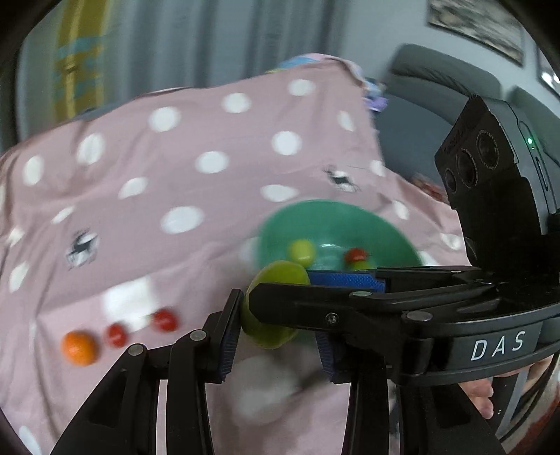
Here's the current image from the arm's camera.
**Question:** Compute the norm of the vector from pixel [235, 406] to pixel [413, 174]. In centimetres, please. Just the number.
**Answer:** 65

**Question:** Compute the norm of the vector from pixel [199, 247] to pixel [266, 140]. In centimetres, please. Just the number.
**Answer:** 27

**Question:** Compute the norm of the vector from pixel [201, 158] to pixel [161, 313]. In centimetres, please. Just the number.
**Answer:** 27

**Question:** For this image, determine the depth of pixel [161, 313]. In centimetres, please. Just the number.
**Answer:** 14

**Question:** What distance is pixel [266, 140] from the camera at? In centimetres, please. Just the number.
**Answer:** 38

**Question:** Tell me: pixel [226, 105] or pixel [413, 174], which is nearer the camera?
**Answer:** pixel [226, 105]

